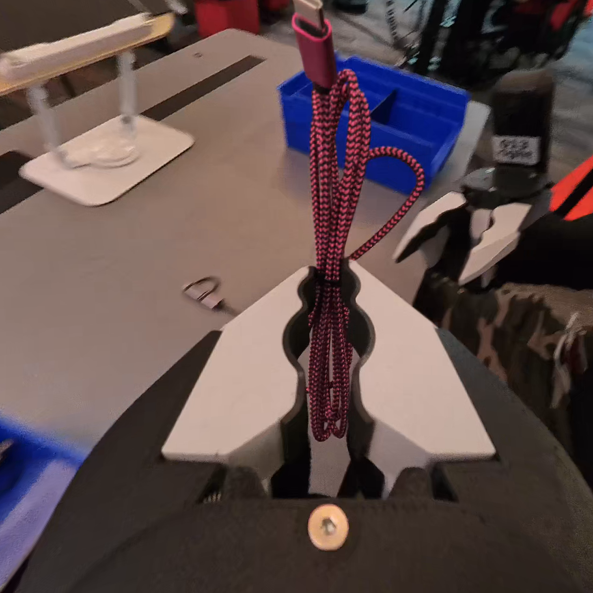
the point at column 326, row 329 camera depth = 0.148 m.
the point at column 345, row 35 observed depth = 2.899 m.
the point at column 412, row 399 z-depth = 0.071 m.
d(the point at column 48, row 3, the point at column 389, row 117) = 0.541 m.
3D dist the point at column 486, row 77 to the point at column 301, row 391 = 3.256 m.
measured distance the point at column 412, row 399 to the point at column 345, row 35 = 3.691 m.
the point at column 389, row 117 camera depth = 0.665 m.
